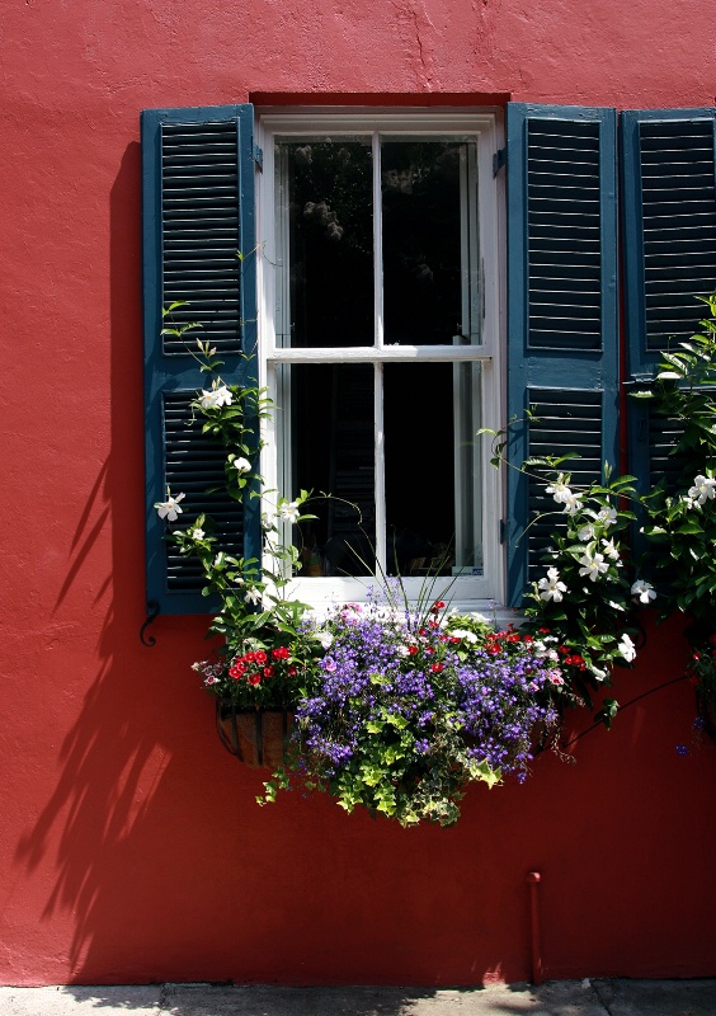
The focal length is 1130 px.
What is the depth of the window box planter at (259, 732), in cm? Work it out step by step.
Edge pixels: (216, 729), (292, 729)
Physical size ≈ 24.7 cm
Size in pixels = 292 - 216 = 76 px
Depth = focal length · physical size / size in pixels = 1130 · 24.7 / 76 = 367.2 cm
